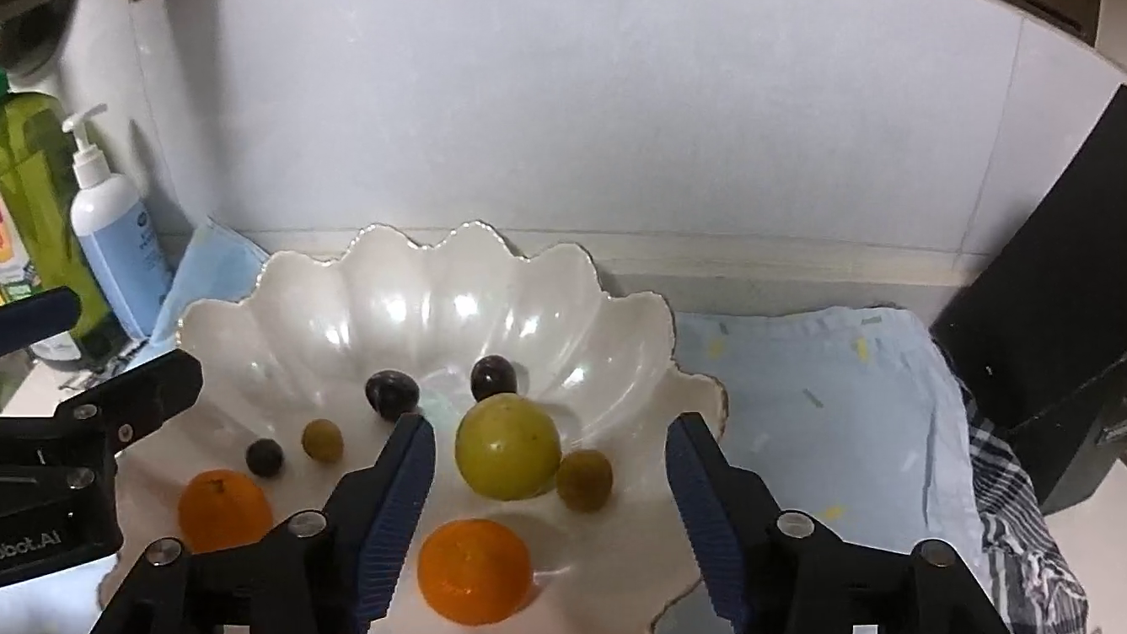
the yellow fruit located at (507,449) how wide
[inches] I'd say 2 in.
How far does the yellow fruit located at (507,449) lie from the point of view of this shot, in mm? It's 213 mm away.
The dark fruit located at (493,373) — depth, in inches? It's roughly 11 in from the lens.
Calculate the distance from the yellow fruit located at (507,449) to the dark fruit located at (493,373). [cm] Straight line: 6 cm.
